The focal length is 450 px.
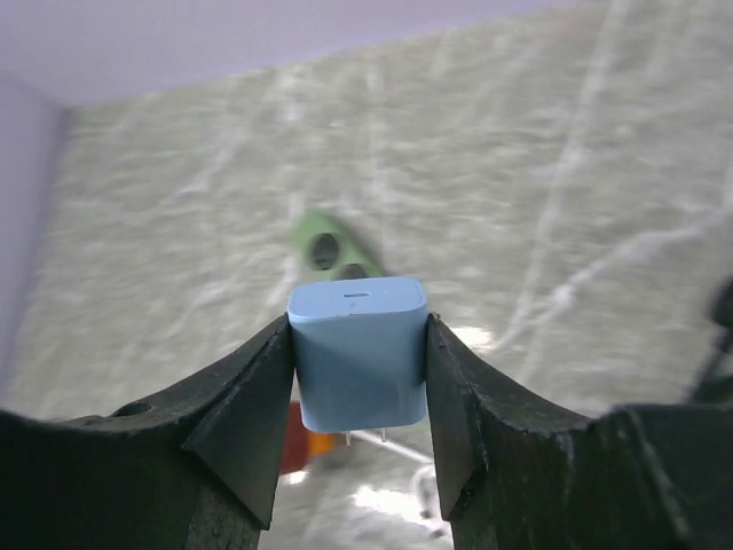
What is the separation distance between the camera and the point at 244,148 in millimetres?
540

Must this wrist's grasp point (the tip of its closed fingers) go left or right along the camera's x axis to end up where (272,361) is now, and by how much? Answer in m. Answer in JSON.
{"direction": "left", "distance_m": 0.021}

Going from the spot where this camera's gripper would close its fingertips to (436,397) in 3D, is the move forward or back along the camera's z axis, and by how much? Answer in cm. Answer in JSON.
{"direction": "back", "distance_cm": 3.6}

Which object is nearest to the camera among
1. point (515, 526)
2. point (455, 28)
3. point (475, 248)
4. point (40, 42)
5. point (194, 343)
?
point (515, 526)

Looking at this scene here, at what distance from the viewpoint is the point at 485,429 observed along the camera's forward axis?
6.2 cm

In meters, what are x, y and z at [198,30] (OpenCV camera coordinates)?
(-0.202, -0.277, 0.511)

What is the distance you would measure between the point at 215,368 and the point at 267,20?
489 millimetres

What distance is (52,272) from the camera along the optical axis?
0.654 meters

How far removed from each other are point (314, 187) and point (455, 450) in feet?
1.393

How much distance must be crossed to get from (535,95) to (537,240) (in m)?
0.135

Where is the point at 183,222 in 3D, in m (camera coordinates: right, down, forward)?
(-0.237, -0.062, 0.557)

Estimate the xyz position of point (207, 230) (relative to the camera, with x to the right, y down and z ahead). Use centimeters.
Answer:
(-20.0, -5.0, 53.7)

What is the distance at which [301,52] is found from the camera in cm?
52.3

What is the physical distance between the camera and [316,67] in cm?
51.9

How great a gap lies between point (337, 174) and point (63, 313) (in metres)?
0.451

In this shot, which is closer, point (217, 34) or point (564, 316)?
point (564, 316)

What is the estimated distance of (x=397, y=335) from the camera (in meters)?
0.134

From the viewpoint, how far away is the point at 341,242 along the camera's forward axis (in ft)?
1.377

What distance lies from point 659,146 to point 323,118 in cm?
32.5

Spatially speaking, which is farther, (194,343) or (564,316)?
(194,343)

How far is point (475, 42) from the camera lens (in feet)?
1.438

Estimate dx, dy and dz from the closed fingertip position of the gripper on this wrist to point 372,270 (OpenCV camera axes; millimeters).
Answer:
(3, -20, 254)

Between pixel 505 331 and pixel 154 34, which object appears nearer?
pixel 505 331

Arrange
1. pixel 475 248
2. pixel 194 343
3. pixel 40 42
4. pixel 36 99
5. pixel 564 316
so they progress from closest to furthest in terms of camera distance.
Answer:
1. pixel 564 316
2. pixel 475 248
3. pixel 194 343
4. pixel 40 42
5. pixel 36 99

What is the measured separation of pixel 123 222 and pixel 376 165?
37.8 centimetres

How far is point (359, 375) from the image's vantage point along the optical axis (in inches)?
5.44

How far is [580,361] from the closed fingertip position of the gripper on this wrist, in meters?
0.258
